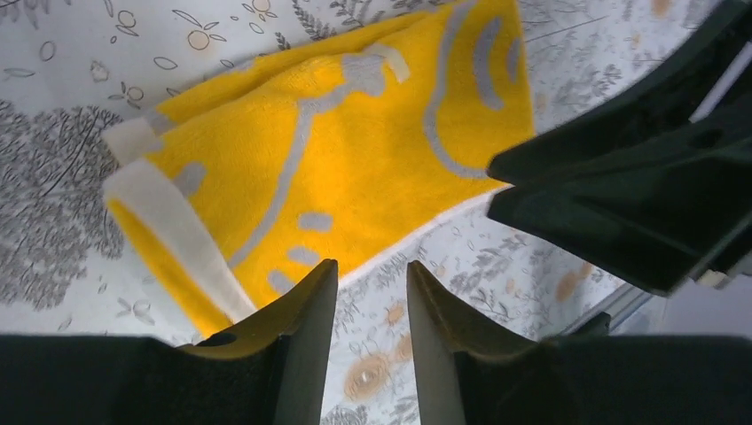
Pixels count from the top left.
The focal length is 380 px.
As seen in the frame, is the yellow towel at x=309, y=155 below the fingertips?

No.

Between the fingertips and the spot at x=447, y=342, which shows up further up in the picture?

In the picture, the fingertips appear further up.

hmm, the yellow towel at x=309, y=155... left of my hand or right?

Left!

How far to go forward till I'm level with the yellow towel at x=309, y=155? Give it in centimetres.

About 6.4 cm along the axis.

